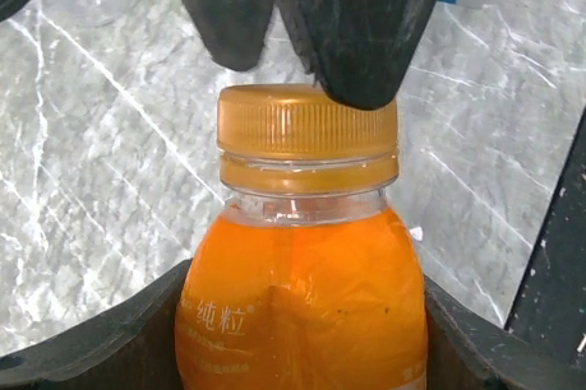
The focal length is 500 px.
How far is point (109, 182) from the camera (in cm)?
35.4
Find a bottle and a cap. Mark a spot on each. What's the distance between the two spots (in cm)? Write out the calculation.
Bottle: at (301, 338), depth ≈ 9.7 cm
Cap: at (287, 140), depth ≈ 9.5 cm
Difference in the image plane ≈ 3.8 cm
Depth difference = 9.7 - 9.5 = 0.2 cm
Straight-line distance = √(difference in the image plane² + depth difference²) = √(3.8² + 0.2²) = 3.8 cm
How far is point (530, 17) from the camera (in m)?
0.369
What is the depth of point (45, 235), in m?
0.346
